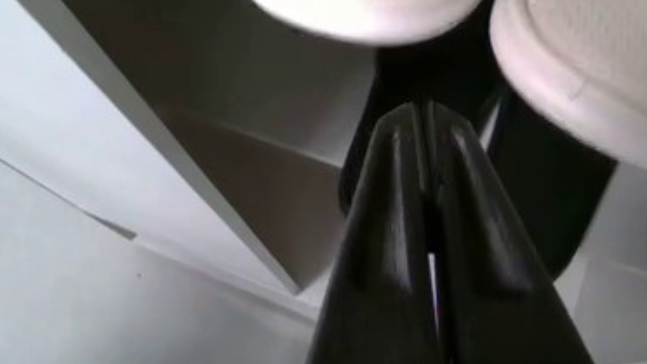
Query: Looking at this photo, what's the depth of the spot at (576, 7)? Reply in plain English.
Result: Looks like 0.174 meters.
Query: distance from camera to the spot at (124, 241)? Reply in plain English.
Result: Roughly 0.861 meters from the viewpoint.
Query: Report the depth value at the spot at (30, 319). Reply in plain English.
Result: Close to 0.832 meters.
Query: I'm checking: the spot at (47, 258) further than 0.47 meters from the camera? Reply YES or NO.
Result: YES
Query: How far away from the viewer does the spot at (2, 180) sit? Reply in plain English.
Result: Depth: 0.935 meters.
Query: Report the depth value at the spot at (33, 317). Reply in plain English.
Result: It's 0.832 meters away.
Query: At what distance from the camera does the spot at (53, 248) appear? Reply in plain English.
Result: Roughly 0.871 meters from the viewpoint.
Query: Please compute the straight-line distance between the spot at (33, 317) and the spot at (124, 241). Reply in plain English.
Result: 0.153 meters
